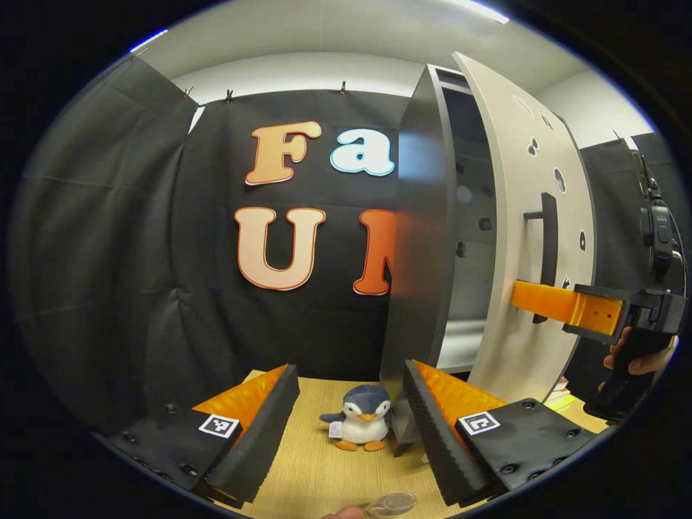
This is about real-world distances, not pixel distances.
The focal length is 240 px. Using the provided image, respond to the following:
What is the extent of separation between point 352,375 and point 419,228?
0.650m

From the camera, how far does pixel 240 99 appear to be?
2.540ft

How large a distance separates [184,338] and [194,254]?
1.224 ft

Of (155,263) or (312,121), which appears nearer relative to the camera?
(155,263)

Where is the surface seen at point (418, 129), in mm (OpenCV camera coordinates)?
(151, -311, 396)

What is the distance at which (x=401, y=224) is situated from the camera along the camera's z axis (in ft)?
1.839

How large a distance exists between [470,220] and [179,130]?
1.201 m

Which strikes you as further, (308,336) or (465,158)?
(308,336)

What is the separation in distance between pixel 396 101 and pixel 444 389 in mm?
1173

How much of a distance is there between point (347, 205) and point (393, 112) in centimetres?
56.8

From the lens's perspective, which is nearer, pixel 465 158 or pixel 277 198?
pixel 465 158

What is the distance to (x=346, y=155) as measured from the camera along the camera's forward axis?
2.561 ft

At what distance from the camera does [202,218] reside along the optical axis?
2.429ft

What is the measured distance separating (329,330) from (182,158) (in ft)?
3.296

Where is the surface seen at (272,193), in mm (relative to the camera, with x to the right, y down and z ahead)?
(-259, -266, 760)

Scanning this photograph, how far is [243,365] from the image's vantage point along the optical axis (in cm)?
77.2

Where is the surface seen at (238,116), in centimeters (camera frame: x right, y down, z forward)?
(-48.6, -74.0, 77.3)

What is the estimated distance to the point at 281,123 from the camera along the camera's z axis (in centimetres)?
78.2

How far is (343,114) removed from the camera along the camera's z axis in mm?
796

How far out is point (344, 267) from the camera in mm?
740

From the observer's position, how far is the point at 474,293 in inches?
22.36
